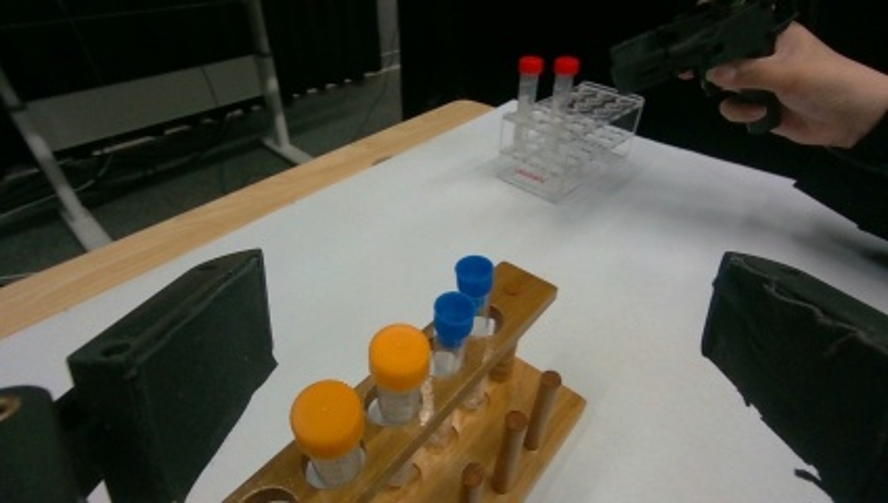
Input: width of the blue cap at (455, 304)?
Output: 1.4 cm
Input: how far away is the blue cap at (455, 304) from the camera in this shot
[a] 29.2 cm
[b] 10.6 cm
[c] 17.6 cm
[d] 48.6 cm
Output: c
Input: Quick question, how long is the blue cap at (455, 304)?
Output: 2.1 cm
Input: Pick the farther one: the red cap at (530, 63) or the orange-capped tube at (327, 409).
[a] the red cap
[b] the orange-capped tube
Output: a
